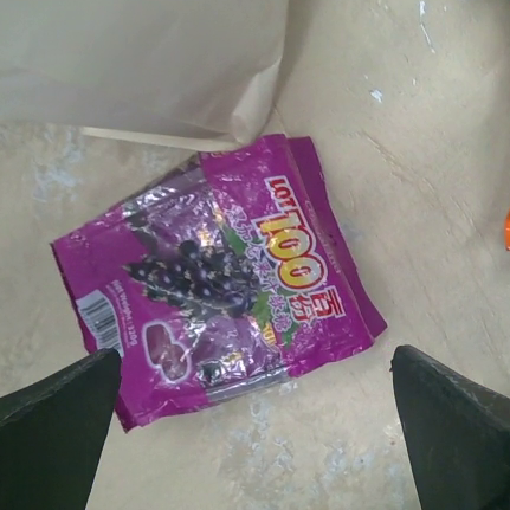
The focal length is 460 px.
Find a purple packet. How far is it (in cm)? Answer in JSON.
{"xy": [218, 276], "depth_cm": 26.0}
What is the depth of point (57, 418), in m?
0.105
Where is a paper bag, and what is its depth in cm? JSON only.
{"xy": [178, 68], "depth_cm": 21.0}
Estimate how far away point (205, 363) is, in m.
0.261
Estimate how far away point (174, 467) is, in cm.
34.5
